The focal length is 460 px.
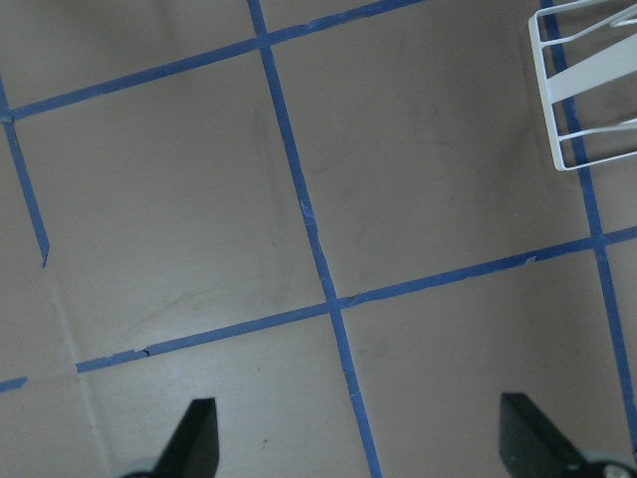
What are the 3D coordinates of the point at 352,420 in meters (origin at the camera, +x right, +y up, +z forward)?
(0.030, -0.168, 0.429)

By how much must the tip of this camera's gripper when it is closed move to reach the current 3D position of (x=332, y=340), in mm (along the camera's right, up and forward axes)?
(0, -34, 262)

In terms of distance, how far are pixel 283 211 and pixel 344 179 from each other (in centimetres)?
6.2

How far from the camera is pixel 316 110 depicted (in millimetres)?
402

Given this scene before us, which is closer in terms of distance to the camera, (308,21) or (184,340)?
(308,21)

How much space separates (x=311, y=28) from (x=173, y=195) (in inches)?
7.44

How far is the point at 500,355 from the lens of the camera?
416mm

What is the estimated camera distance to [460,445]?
0.43m

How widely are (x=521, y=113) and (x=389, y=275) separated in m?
0.18

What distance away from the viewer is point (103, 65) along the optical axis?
1.340 ft

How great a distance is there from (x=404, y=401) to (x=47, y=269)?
1.156 ft

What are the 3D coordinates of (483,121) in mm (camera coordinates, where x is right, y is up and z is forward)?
(139, 100, 396)

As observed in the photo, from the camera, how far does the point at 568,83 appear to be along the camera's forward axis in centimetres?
34.9

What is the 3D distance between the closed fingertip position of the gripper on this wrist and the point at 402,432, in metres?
0.30

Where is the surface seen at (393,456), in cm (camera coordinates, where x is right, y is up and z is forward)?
(6.8, -20.2, 43.0)

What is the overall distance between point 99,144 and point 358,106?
23.5 cm

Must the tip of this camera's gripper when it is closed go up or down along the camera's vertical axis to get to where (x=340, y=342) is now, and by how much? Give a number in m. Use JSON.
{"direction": "down", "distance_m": 0.036}

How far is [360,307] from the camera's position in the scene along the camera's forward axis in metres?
0.42

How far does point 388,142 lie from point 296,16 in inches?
5.26

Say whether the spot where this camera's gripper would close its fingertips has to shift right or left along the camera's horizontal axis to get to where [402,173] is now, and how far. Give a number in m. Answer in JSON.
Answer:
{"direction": "right", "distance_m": 0.060}

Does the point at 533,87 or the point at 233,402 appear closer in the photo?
the point at 533,87

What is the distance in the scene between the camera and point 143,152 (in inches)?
16.31

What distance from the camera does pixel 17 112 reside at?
41.7 centimetres

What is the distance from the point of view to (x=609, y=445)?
1.374 feet
